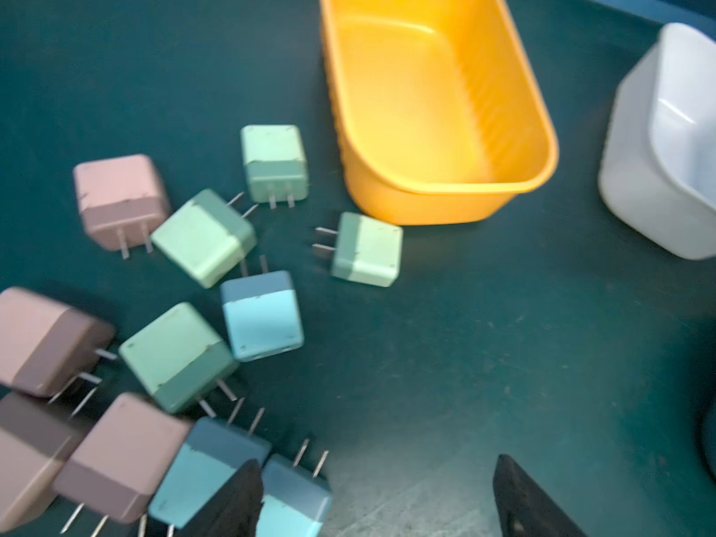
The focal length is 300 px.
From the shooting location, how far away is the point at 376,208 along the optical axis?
0.219 meters

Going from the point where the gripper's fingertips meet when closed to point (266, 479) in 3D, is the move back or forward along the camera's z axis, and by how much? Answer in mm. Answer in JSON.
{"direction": "forward", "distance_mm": 65}

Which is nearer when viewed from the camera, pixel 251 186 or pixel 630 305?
pixel 251 186

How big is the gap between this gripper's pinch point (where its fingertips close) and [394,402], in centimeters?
11.5

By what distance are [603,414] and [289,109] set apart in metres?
0.347

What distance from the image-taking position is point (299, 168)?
0.720 ft

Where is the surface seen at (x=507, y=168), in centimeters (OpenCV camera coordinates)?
(12.5, -7.7, 24.6)

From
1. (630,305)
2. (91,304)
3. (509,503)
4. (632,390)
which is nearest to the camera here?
(509,503)

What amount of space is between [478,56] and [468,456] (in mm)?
316

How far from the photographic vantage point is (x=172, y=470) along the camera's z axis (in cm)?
15.2

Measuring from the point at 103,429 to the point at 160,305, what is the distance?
0.070m

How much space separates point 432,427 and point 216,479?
0.131 metres

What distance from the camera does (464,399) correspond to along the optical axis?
209 millimetres

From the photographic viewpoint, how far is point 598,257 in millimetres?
271

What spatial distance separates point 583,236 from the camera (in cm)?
27.6

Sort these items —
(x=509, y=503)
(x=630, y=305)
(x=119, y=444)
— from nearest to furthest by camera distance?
1. (x=509, y=503)
2. (x=119, y=444)
3. (x=630, y=305)

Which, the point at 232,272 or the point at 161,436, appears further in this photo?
the point at 232,272

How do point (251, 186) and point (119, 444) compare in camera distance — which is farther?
point (251, 186)

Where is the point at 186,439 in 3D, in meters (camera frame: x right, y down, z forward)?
(-0.088, 0.083, 0.158)

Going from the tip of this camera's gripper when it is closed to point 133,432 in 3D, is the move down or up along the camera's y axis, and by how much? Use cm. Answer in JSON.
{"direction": "down", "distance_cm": 2.2}

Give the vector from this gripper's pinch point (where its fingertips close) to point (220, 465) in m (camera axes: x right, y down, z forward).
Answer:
(-0.077, 0.040, 0.063)

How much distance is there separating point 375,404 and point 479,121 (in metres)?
0.251

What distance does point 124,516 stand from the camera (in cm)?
14.4

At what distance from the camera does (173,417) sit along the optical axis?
16.2 centimetres

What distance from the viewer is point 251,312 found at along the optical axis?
182mm

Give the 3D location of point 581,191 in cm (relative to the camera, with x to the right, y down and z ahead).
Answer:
(22.8, -7.3, 29.4)

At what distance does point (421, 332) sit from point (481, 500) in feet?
0.363
